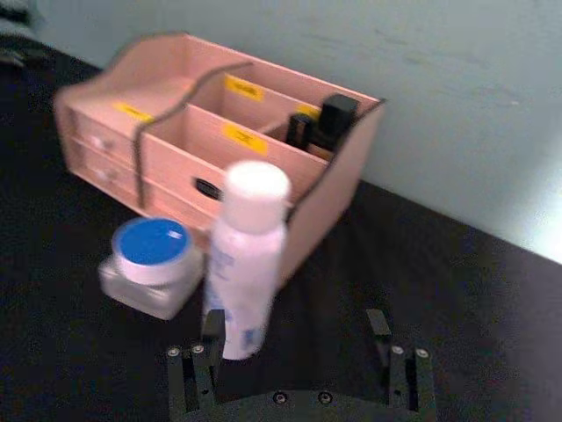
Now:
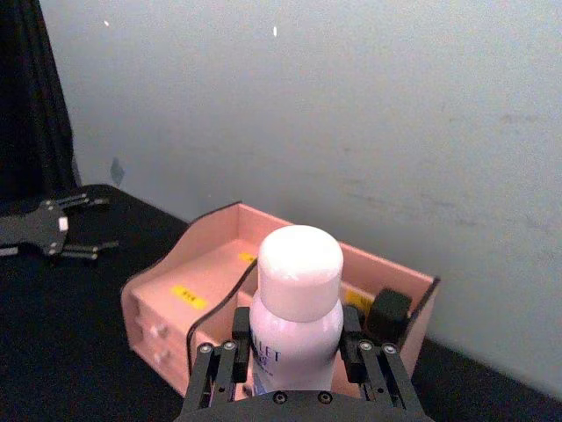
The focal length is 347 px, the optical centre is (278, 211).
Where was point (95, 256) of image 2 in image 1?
[20, 63]
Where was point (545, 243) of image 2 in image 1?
[480, 78]
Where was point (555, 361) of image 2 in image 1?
[467, 192]
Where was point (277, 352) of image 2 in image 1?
moved
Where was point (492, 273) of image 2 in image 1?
[429, 113]
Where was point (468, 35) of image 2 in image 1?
out of view
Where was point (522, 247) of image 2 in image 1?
[460, 83]
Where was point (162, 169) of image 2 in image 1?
[93, 12]
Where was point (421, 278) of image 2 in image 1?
[368, 98]
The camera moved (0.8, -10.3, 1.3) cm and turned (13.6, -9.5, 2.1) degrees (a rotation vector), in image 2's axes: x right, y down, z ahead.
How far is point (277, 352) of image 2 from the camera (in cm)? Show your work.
Same point in image 1: it moved, so can't triangulate
Depth by eye ≈ 13.6 cm
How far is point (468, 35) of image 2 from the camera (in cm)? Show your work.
Same point in image 1: out of view, so can't triangulate
Depth by eye ≈ 34.1 cm
